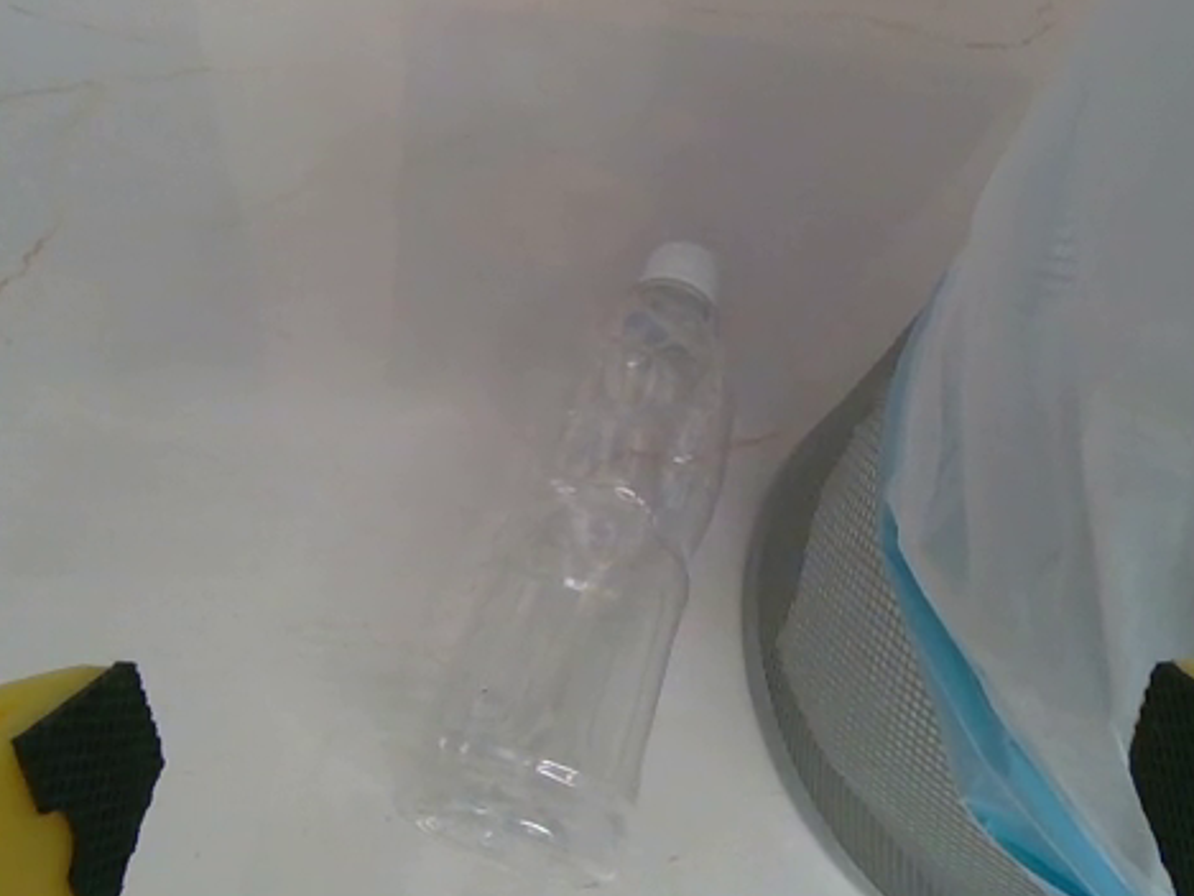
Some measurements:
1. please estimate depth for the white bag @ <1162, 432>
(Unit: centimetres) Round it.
13 cm
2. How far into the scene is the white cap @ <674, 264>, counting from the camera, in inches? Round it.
14 in
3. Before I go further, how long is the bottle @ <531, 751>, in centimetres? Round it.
21 cm
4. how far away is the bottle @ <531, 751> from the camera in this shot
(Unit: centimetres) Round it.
25 cm
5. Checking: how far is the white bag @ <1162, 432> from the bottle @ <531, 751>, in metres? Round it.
0.18 m
